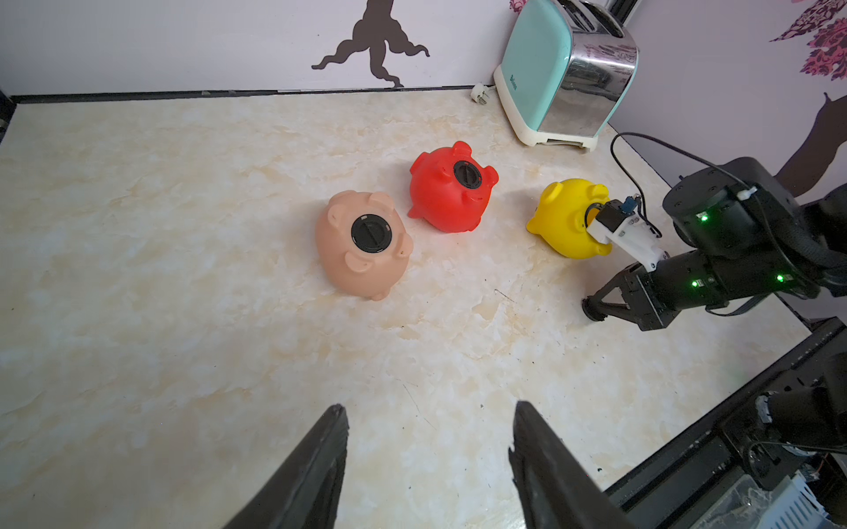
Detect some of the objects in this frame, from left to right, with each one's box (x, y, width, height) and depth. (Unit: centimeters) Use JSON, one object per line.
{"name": "pink piggy bank", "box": [315, 190, 98, 111], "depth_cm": 31.1}
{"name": "red piggy bank", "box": [408, 141, 90, 91], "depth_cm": 38.3}
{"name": "white power plug", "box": [470, 83, 26, 21], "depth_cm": 65.9}
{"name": "mint green toaster", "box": [494, 0, 144, 150], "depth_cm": 50.5}

